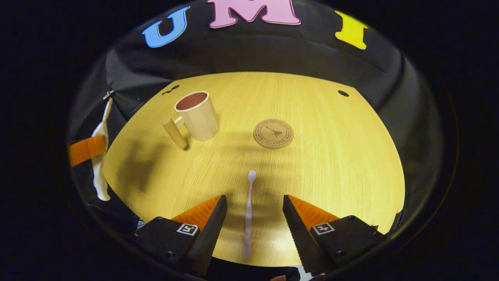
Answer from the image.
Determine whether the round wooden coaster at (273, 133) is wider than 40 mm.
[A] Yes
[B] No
A
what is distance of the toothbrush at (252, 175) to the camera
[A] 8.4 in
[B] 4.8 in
A
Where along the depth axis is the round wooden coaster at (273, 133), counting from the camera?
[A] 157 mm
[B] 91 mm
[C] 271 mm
C
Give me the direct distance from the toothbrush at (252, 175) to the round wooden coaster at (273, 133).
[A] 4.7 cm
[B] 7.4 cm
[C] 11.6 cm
C
